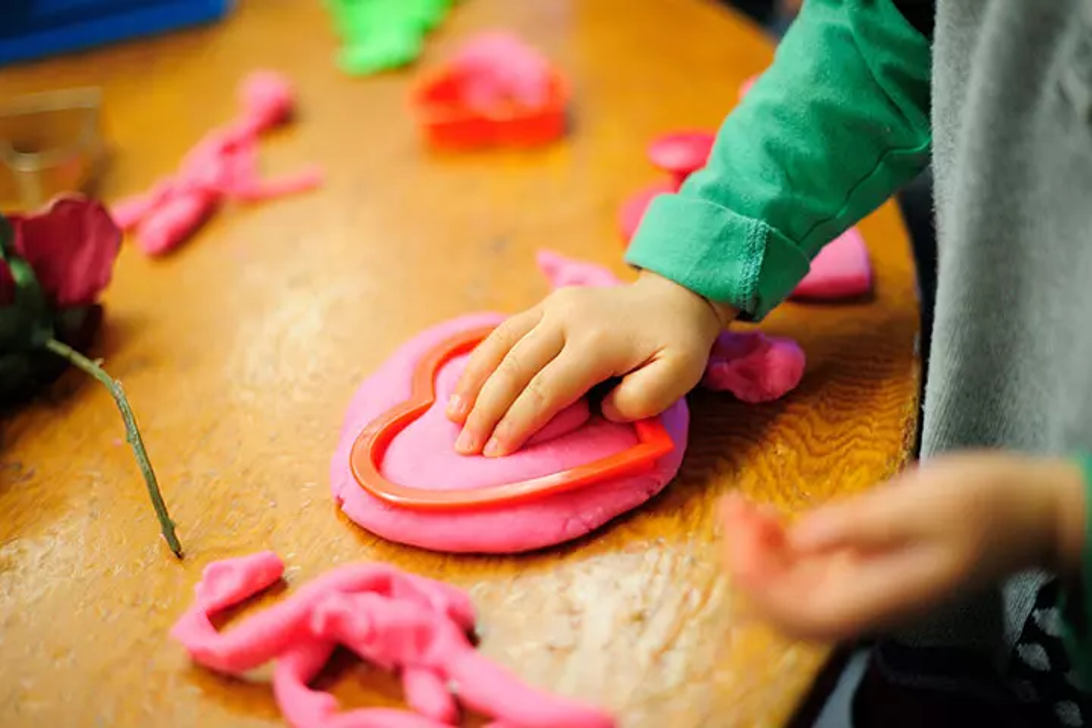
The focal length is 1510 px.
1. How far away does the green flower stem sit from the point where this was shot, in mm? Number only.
499
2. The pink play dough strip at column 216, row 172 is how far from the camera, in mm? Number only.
668
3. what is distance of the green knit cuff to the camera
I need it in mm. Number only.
505
